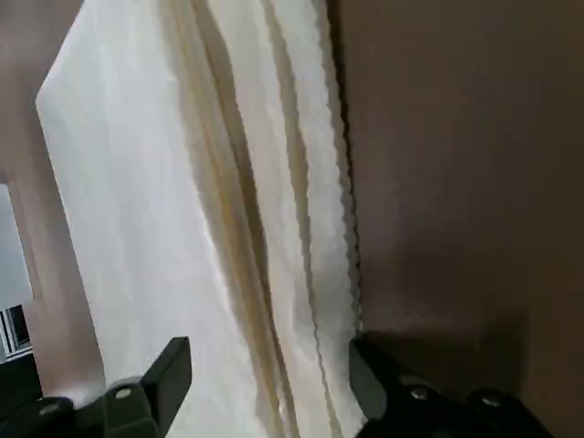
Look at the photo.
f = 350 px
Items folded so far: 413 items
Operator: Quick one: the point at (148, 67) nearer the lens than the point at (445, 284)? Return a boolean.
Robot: False
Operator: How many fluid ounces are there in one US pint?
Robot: There are 16 US fluid ounces in one US pint.
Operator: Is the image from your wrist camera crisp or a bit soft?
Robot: A bit soft and blurry
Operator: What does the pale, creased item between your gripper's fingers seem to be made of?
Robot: It seems to be made of paper or a thin, paper-like material.
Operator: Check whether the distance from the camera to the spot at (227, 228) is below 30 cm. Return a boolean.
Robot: True
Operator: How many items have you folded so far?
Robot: 413 items
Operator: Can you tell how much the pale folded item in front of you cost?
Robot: No, I can't tell its price from a photo.
